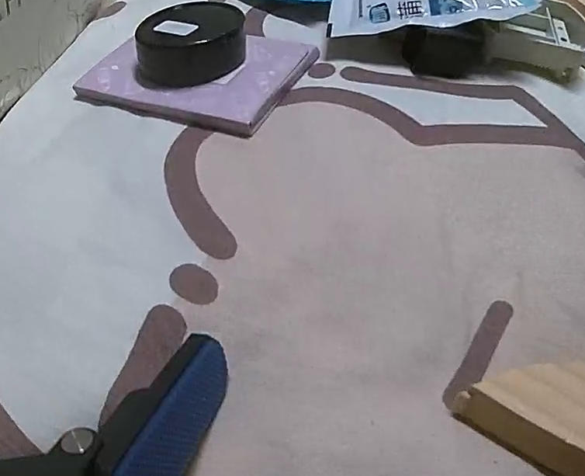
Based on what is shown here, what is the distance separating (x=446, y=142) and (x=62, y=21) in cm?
20.1

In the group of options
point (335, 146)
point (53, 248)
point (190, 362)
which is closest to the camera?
point (190, 362)

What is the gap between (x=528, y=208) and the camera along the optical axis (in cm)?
14.2

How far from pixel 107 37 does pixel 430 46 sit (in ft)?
0.537

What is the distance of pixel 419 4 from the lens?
0.190 m

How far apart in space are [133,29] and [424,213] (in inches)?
7.18

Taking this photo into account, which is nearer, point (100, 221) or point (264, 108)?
point (100, 221)

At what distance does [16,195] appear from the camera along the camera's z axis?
156mm

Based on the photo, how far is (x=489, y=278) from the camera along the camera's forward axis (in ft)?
0.415

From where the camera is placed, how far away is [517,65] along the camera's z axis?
0.647 feet

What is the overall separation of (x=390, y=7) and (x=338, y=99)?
0.184ft

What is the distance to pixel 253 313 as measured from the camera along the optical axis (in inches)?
4.93

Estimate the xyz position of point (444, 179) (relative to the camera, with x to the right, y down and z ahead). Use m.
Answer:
(0.050, -0.019, 0.151)

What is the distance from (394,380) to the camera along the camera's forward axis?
11.1cm

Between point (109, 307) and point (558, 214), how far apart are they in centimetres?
14.2

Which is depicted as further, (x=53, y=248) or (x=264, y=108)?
(x=264, y=108)

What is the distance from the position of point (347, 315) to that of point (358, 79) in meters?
0.109

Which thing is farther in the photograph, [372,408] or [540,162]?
[540,162]

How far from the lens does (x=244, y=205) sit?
5.85 inches

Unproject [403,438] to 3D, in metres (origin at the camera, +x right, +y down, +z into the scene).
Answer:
(0.023, 0.047, 0.102)

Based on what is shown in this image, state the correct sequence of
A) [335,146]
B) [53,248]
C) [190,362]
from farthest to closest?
[335,146]
[53,248]
[190,362]

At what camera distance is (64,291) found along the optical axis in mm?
131

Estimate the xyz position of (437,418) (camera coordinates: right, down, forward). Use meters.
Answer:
(0.032, 0.043, 0.103)
